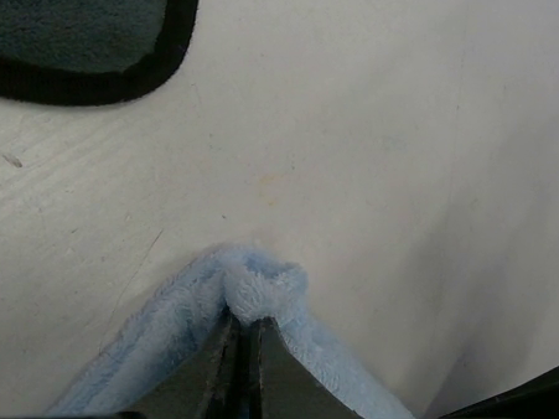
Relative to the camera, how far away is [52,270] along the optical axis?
0.13m

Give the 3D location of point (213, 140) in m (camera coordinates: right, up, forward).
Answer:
(-0.022, 0.023, 0.164)

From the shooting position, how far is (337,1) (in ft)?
0.67

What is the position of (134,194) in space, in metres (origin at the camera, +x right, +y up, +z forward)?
(-0.044, 0.005, 0.146)

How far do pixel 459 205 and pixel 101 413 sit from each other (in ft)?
0.61

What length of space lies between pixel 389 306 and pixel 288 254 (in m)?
0.06

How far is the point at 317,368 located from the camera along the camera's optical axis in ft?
0.54

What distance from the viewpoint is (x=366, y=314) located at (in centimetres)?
19.6

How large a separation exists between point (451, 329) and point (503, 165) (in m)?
0.10

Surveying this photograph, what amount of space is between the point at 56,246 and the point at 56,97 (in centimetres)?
4.1

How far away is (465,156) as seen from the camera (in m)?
0.25

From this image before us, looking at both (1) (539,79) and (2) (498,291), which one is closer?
(2) (498,291)

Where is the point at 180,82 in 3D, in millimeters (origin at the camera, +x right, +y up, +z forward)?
(-32, 41, 159)

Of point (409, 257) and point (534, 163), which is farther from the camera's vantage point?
point (534, 163)

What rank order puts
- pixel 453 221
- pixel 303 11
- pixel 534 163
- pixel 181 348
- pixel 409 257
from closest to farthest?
pixel 181 348
pixel 303 11
pixel 409 257
pixel 453 221
pixel 534 163

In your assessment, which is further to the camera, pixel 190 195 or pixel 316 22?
pixel 316 22

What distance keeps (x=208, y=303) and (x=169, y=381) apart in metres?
0.06

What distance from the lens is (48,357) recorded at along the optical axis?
0.13 m

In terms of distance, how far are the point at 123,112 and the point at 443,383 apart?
18.0 cm

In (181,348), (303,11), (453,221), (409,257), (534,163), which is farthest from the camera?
(534,163)

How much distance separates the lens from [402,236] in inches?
8.40

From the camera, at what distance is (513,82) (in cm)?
28.2

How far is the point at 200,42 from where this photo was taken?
165 mm
